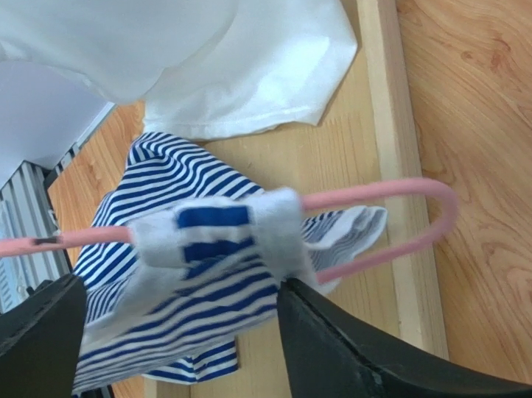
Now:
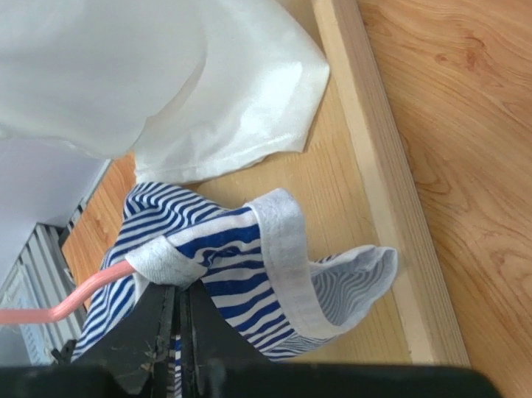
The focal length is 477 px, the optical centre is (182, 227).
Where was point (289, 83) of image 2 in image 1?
[314, 56]
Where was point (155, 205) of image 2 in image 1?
[161, 155]
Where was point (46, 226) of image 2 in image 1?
[32, 165]
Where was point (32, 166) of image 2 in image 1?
[29, 101]
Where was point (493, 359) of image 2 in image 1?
[468, 339]
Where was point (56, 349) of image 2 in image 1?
[30, 288]
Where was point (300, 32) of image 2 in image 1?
[337, 5]
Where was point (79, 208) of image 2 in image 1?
[71, 152]
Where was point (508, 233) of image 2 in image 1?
[502, 227]
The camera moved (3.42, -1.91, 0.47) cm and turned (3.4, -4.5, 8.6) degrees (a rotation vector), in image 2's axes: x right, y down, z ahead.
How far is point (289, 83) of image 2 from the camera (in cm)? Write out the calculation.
Same point in image 1: (314, 56)
Lens distortion: small
With the camera's turn undone = (314, 56) rotated by (-3.4, 4.5, -8.6) degrees = (327, 63)
Parallax in x = 327 - 289 = 38 px
Pixels from centre = 327 - 182 = 145 px
Depth = (focal length * move right - pixels from centre * move ahead) / parallax = (477 * 3.42 - 145 * 0.47) / 38 = (1631.34 - 68.15) / 38 = 1563.19 / 38 = 41.1 cm
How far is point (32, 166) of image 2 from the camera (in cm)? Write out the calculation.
Same point in image 1: (29, 101)
Lens distortion: small
With the camera's turn undone = (29, 101) rotated by (-3.4, 4.5, -8.6) degrees = (57, 154)
Parallax in x = 57 - 32 = 25 px
Pixels from centre = 57 - 182 = -125 px
Depth = (focal length * move right - pixels from centre * move ahead) / parallax = (477 * 3.42 - (-125) * 0.47) / 25 = (1631.34 - (-58.75)) / 25 = 1690.09 / 25 = 67.6 cm
